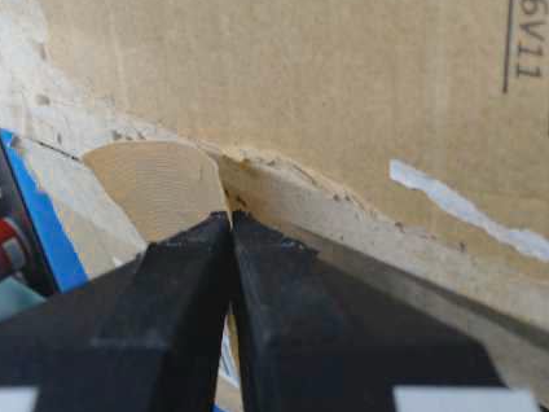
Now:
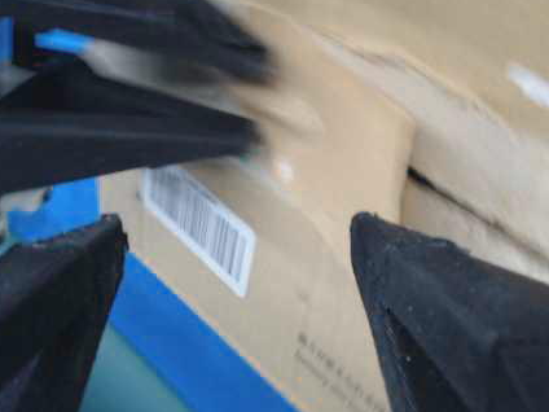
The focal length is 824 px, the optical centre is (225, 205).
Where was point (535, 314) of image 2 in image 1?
on the gripper
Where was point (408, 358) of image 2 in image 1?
on the gripper
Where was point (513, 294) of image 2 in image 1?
on the gripper
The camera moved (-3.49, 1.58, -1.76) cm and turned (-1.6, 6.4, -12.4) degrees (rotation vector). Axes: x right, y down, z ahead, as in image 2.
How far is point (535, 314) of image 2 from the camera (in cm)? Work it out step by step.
In image 1: it moves with the camera, so can't triangulate
Depth by eye: about 8.8 cm
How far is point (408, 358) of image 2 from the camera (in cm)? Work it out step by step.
In image 1: it moves with the camera, so can't triangulate
Depth by eye: about 12.5 cm
